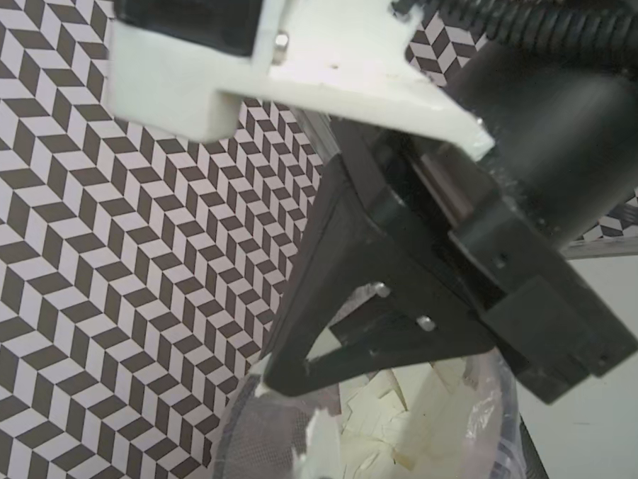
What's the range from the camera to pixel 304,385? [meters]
Around 0.179 m
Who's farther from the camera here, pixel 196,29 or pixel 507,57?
Pixel 507,57
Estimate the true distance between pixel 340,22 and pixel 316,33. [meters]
Around 0.006 m
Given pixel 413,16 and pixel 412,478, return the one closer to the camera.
Pixel 413,16
